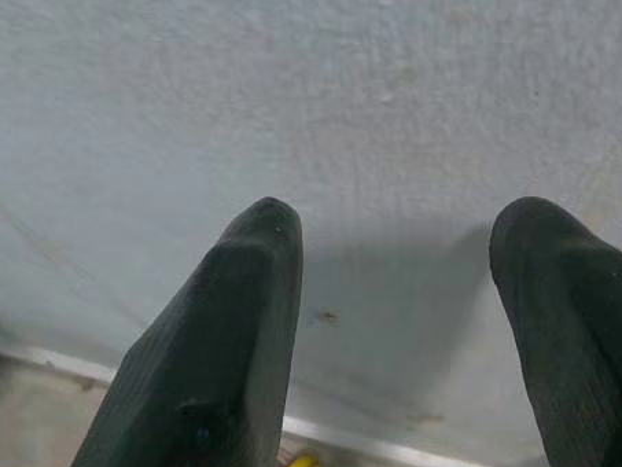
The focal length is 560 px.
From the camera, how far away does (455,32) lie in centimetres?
8.3

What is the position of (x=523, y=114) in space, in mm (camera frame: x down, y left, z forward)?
(-21, -37, 93)

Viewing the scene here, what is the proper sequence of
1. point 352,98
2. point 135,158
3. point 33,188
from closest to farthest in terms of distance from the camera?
1. point 352,98
2. point 135,158
3. point 33,188

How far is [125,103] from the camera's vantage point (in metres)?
0.128

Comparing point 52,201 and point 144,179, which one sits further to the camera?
point 52,201

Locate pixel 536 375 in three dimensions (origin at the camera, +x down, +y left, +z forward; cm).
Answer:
(2.1, -3.4, 8.2)

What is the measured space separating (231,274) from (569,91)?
6.1cm

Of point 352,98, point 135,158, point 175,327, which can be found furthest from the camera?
point 135,158

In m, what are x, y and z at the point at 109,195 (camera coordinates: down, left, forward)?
(-0.013, 0.064, 0.183)

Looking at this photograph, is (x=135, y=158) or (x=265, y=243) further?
(x=135, y=158)

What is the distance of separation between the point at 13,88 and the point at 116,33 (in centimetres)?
4.7

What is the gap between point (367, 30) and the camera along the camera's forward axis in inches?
3.46

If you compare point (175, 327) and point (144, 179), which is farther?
point (144, 179)

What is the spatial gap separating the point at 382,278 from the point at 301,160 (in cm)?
5.3

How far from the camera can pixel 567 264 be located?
72 mm

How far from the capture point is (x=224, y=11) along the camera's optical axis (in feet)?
0.308

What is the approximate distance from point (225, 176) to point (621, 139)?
92 mm

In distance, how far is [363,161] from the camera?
119mm

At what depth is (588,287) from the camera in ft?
0.222

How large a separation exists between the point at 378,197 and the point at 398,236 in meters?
0.017

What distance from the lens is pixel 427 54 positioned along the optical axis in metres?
0.088

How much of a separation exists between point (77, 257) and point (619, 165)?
0.241 m

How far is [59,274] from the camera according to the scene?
1.022 ft
